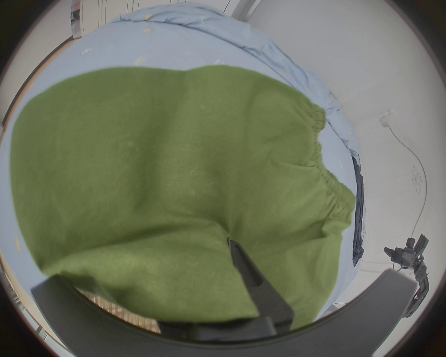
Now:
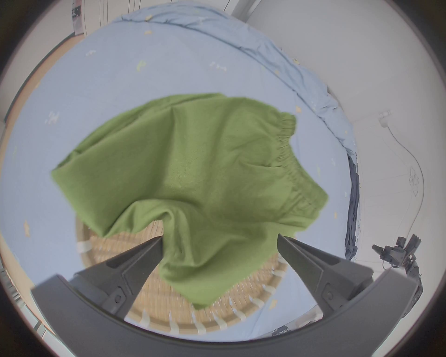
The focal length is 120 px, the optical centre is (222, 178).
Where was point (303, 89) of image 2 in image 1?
[309, 89]
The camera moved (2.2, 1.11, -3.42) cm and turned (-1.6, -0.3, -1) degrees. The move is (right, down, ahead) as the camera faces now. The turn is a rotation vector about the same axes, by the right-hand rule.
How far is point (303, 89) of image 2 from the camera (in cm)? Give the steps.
Match in image 1: (309, 89)
Lens distortion: too large to triangulate
Depth by eye ~ 40.1 cm
